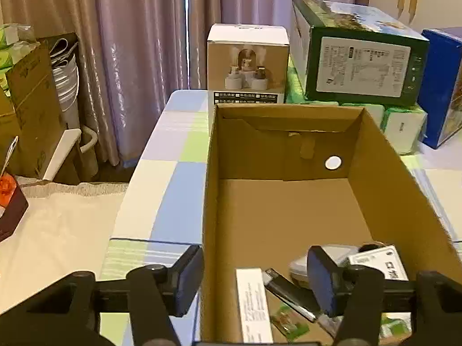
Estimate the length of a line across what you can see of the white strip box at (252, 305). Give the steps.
Real size: about 2.8 cm
Endpoints: (238, 307), (267, 304)
Apparent size = sqrt((267 - 238)^2 + (307 - 304)^2) = 29 px
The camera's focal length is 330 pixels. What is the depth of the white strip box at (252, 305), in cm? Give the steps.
Distance from the camera = focal length * real size / apparent size = 330 * 2.8 / 29 = 31.9 cm
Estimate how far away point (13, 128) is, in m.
0.836
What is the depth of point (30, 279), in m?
0.621
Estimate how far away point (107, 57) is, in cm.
144.2
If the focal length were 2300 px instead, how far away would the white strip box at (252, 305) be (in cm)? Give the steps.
Distance from the camera = focal length * real size / apparent size = 2300 * 2.8 / 29 = 222.1 cm
